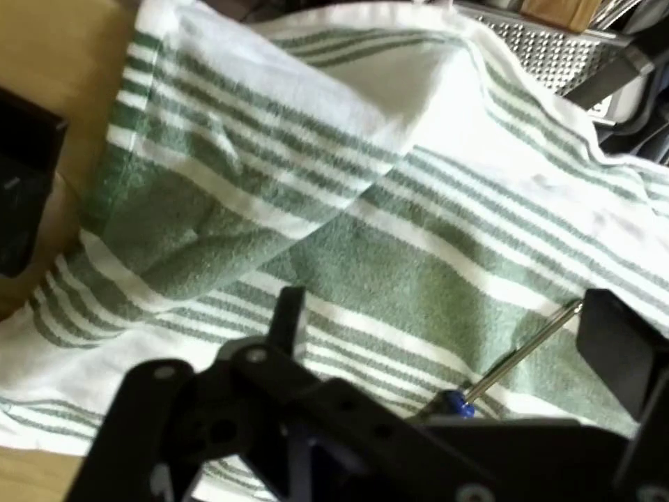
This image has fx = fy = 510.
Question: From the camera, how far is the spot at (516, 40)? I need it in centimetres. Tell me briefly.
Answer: The depth is 36.4 centimeters.

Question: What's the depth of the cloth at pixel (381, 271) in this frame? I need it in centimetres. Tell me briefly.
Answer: 30.0 centimeters.

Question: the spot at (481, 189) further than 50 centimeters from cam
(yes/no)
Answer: no

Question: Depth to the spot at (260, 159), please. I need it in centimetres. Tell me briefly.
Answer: The camera is 25.1 centimeters from the spot at (260, 159).

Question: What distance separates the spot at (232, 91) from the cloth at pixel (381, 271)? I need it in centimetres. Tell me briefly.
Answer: roughly 12.9 centimeters

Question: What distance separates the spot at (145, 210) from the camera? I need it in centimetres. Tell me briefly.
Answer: The depth is 26.9 centimeters.

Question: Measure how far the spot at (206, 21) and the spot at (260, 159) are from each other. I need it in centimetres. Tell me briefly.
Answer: Best guess: 6.5 centimeters.

